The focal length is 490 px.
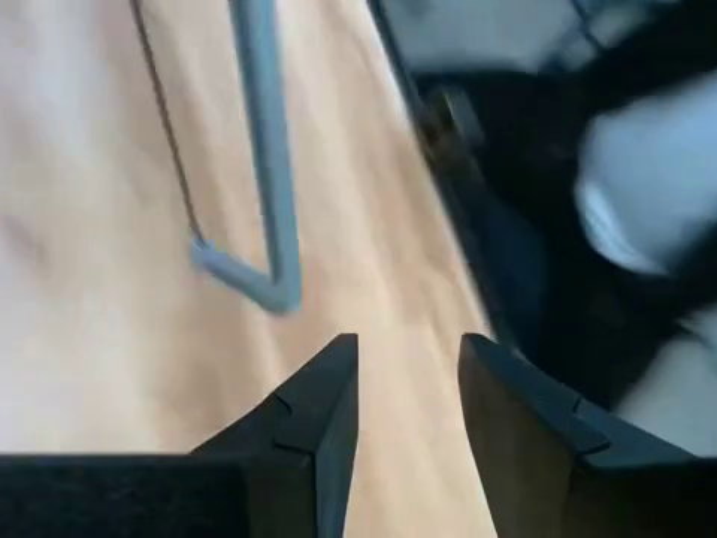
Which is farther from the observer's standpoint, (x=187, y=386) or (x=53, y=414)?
(x=187, y=386)

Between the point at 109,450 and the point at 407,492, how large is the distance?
19.4cm

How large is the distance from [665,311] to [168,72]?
74.6 cm

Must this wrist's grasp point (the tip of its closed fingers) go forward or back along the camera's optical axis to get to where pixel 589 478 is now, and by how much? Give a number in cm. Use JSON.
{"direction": "back", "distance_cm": 5.3}

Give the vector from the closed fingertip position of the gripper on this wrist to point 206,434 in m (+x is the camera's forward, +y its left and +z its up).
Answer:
(0.185, 0.105, -0.080)

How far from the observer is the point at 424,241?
1.360 ft

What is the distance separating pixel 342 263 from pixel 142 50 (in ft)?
0.691

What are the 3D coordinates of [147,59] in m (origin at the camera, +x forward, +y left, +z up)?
(0.351, 0.151, 0.150)

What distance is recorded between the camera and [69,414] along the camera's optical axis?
266 millimetres

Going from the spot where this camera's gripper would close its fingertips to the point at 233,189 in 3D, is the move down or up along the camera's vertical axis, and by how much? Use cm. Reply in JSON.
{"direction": "up", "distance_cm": 7.7}

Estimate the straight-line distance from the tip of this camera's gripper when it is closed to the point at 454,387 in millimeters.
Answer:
292

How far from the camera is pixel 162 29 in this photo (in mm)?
364

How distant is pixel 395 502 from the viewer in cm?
33.2

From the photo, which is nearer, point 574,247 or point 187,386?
point 187,386

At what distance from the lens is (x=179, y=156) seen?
0.340 metres

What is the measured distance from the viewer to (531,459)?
0.234ft

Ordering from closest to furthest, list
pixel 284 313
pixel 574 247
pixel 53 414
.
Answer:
pixel 53 414 → pixel 284 313 → pixel 574 247

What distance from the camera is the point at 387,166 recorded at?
0.421m

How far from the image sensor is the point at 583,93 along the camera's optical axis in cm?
67.7

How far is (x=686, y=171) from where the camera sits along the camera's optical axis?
0.611 meters

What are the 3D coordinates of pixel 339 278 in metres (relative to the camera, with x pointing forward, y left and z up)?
(0.367, 0.014, -0.007)

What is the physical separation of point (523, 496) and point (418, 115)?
410 mm

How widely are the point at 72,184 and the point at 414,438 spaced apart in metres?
0.286

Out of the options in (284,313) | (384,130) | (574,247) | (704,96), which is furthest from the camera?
(574,247)

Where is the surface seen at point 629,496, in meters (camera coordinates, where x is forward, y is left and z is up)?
(0.049, -0.028, -0.024)

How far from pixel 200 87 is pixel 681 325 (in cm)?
74.2

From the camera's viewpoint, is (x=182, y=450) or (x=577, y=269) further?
(x=577, y=269)
